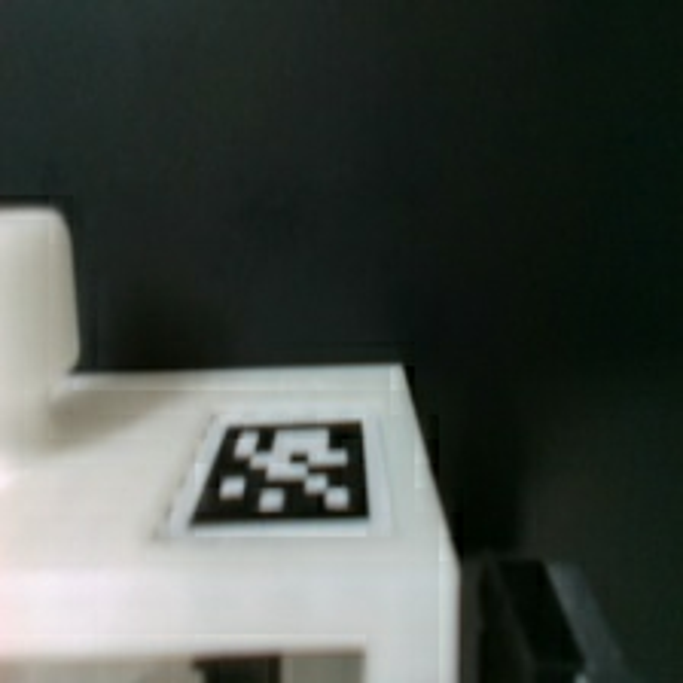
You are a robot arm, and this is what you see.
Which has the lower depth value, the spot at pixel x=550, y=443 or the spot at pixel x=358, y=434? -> The spot at pixel x=358, y=434
